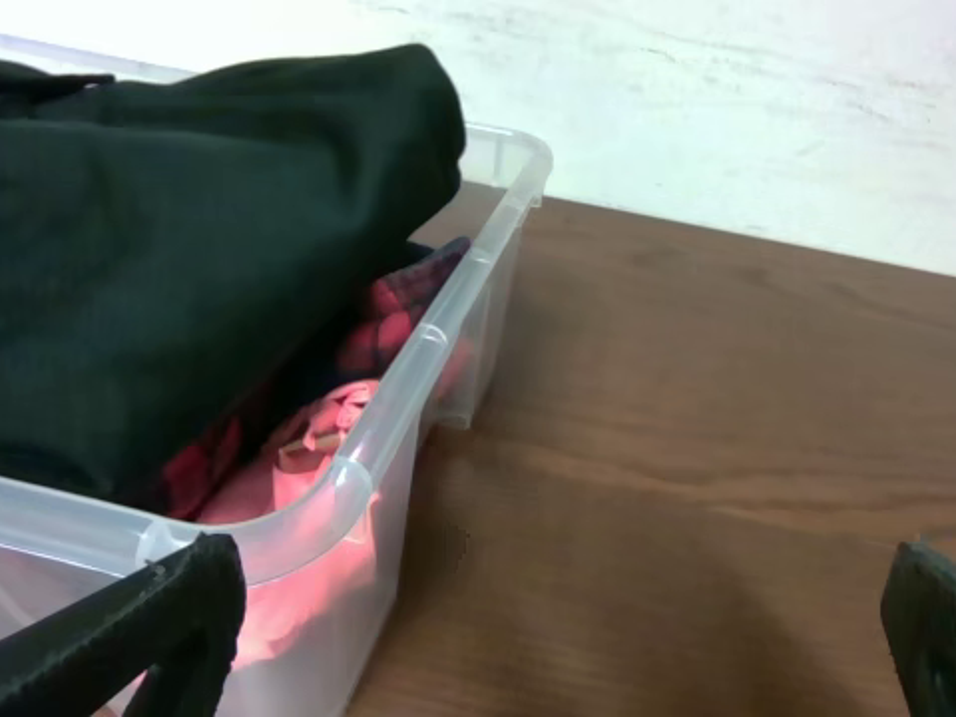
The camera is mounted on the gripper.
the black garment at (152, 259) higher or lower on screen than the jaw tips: Higher.
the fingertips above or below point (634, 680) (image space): Above.
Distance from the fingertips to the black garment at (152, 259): 158 mm.
